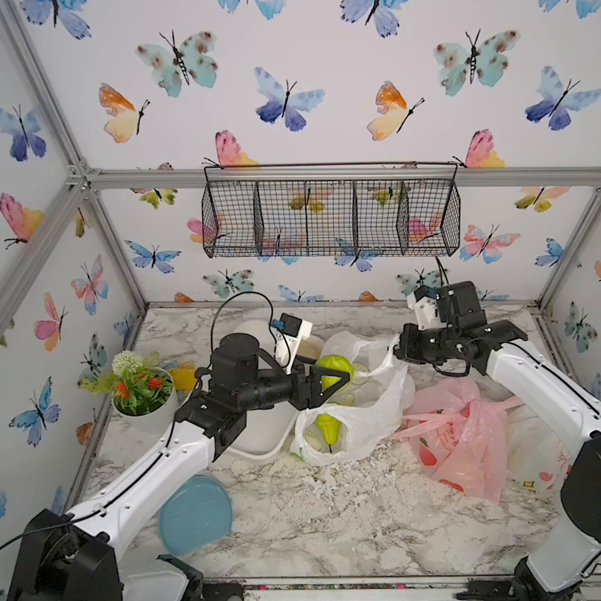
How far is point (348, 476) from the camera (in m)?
0.910
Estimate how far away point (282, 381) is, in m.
0.670
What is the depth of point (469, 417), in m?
0.825
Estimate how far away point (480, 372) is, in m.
0.634
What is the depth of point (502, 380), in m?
0.601
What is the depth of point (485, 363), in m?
0.624
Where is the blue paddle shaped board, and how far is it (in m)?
(210, 510), 0.862 m
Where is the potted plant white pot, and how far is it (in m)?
(143, 393), 0.854 m
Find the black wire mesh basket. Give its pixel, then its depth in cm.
(238, 211), 100.1 cm
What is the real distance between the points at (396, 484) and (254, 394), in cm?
42.3
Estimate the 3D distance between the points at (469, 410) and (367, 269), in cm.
52.1
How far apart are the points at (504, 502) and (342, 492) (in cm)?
33.4
